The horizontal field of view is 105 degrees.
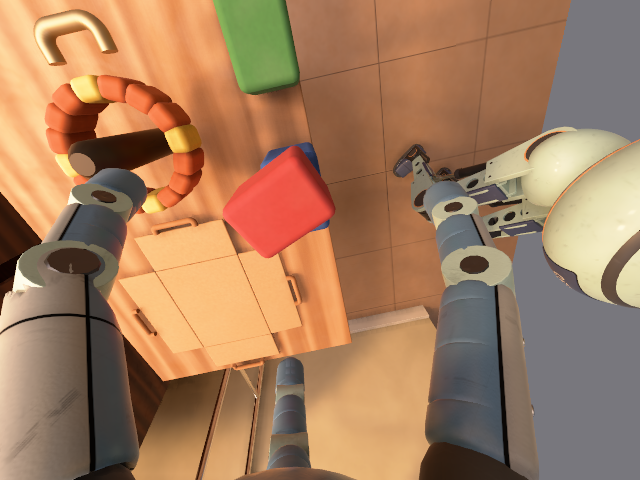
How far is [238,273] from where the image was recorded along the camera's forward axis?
0.395 metres

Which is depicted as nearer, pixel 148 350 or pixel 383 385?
pixel 148 350

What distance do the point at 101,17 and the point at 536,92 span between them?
1.440 metres

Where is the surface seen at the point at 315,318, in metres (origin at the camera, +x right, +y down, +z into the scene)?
(-0.008, 0.147, 0.465)

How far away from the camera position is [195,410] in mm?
1304

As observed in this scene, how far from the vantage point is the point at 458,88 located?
3.333 feet

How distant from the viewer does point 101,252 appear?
0.067m

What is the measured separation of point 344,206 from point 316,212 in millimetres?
1037

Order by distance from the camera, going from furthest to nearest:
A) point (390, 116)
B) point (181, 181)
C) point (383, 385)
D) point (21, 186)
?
point (383, 385)
point (390, 116)
point (21, 186)
point (181, 181)

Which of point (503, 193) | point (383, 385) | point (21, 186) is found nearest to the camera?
point (21, 186)

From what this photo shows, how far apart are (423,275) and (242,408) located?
1.214 m

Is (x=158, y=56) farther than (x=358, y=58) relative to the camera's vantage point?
No

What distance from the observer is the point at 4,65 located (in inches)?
10.12

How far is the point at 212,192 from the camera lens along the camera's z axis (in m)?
0.337

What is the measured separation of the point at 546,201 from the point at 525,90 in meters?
0.799

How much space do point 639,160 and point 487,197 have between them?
11.83 inches

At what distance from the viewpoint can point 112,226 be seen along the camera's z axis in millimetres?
77

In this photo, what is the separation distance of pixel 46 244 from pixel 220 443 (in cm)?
148.8

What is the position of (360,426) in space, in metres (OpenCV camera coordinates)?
(0.179, 0.822, 1.097)

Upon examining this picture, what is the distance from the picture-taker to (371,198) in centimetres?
121.3

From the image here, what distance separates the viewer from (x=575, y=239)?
0.430 meters

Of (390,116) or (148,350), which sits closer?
(148,350)

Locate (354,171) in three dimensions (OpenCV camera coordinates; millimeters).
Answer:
(159, -315, 1143)
